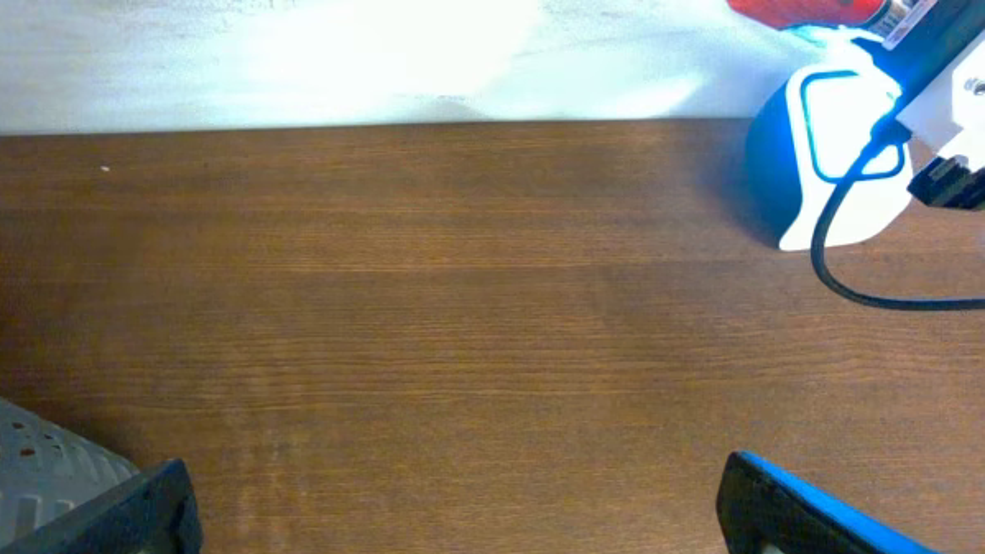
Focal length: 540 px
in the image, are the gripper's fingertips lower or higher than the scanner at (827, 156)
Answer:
lower
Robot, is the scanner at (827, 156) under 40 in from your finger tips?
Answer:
yes
